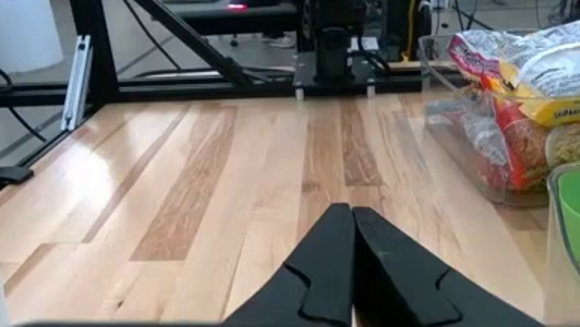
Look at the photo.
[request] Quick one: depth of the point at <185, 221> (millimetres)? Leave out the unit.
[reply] 448
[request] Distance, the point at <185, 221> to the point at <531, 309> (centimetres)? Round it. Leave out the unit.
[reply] 29
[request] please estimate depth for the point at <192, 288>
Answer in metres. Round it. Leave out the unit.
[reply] 0.36
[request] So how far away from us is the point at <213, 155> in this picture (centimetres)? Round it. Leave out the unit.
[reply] 58
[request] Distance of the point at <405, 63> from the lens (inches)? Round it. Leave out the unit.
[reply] 32
